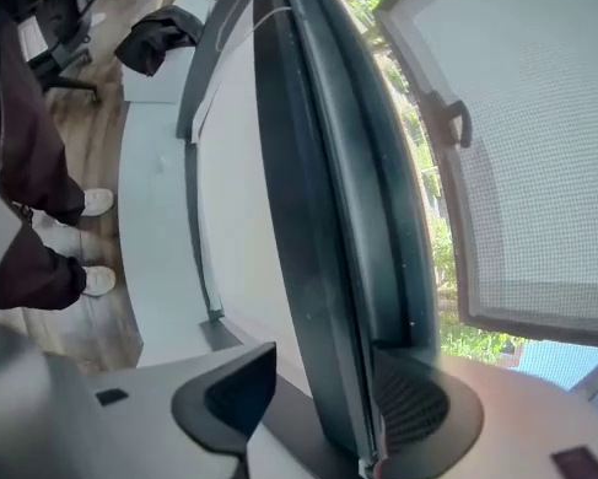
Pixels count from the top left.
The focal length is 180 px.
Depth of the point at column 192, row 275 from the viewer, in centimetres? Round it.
76 cm
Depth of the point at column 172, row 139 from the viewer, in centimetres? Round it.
78 cm
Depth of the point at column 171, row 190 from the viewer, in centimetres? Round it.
76 cm
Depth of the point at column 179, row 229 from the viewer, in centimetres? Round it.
76 cm
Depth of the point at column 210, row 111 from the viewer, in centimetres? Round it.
63 cm
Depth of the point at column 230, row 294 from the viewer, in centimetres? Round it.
62 cm
